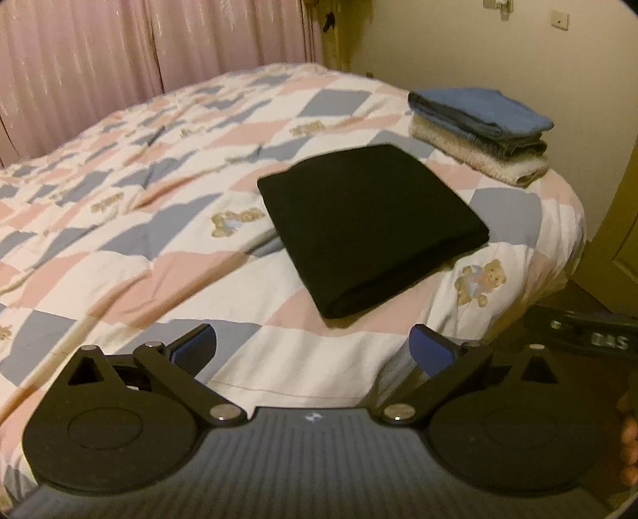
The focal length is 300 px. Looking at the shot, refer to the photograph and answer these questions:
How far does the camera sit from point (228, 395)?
0.216m

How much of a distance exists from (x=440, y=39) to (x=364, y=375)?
1.827 metres

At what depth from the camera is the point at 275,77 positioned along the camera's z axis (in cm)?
104.6

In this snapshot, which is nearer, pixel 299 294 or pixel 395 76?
pixel 299 294

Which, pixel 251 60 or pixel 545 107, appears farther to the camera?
pixel 251 60

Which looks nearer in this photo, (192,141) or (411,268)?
(411,268)

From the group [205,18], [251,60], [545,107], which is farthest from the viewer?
[251,60]

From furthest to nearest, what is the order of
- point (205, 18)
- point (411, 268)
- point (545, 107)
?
point (205, 18), point (545, 107), point (411, 268)

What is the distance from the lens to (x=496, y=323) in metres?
0.296

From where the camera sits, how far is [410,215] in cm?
32.1

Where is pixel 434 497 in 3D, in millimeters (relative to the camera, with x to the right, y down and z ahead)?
(20, 40, 34)

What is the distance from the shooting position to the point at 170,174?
543 millimetres

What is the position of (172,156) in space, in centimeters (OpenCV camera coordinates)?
(-33.0, -22.9, 60.9)

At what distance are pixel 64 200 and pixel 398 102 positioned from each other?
3.039ft

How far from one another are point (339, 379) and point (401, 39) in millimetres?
2034

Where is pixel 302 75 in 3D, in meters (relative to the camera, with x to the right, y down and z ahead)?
(-0.046, -0.683, 0.985)

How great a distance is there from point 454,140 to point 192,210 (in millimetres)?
468

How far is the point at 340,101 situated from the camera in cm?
68.8

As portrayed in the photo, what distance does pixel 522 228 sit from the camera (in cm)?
32.9

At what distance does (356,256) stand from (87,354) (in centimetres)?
24.4

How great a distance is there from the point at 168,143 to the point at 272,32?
152.0cm

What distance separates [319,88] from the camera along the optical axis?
0.722 metres

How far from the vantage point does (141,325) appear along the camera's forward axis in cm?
28.2
